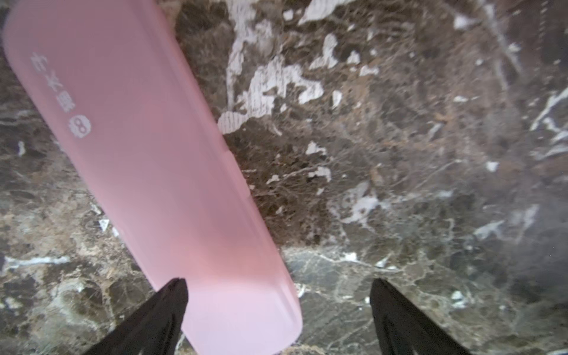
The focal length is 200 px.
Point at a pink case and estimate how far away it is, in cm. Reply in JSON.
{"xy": [97, 61], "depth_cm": 10.8}
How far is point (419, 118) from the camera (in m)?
0.121
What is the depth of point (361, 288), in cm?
14.4
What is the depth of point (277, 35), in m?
0.109
